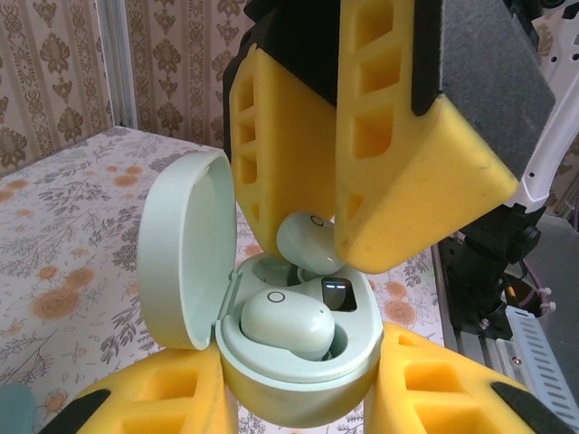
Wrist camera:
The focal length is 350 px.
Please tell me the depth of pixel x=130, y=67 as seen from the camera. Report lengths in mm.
approx. 802 mm

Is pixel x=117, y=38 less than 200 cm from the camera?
yes

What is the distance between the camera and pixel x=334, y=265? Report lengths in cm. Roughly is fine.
approx. 9 cm

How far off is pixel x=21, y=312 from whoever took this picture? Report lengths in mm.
approx. 369 mm

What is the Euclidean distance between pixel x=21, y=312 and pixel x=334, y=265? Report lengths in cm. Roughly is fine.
approx. 42 cm

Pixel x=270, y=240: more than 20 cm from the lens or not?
no

